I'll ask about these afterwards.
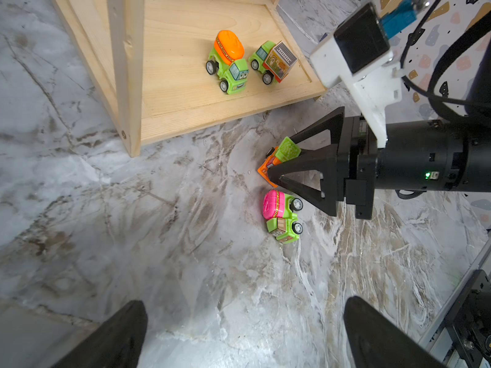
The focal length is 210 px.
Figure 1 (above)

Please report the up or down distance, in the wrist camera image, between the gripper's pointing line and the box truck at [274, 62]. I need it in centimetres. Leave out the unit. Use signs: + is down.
-10.6

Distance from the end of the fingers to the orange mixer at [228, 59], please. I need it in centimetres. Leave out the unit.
21.4

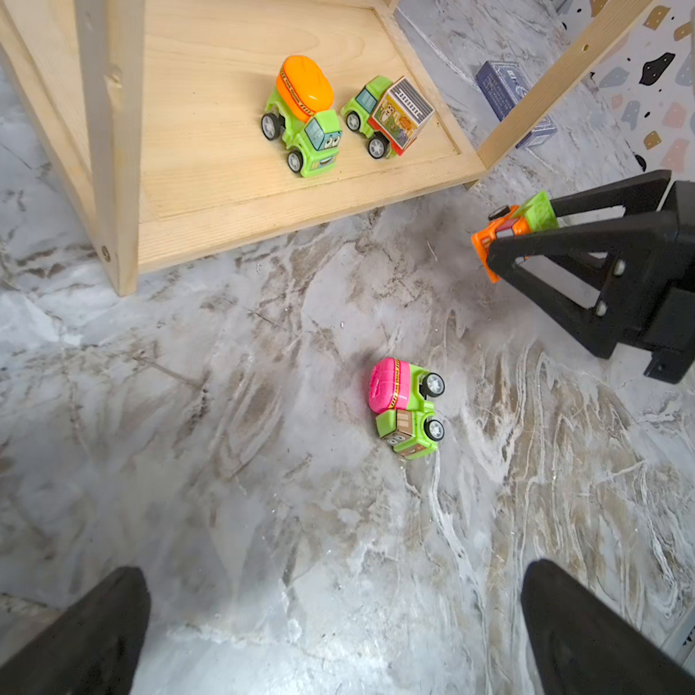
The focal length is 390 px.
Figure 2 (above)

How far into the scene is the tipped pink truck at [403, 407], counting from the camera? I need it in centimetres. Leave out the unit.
21.1

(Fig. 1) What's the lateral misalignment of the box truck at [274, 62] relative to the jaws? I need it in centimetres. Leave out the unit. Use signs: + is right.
+3.6

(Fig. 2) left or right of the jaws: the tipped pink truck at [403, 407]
right

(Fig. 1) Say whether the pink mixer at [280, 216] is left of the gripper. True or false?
False.

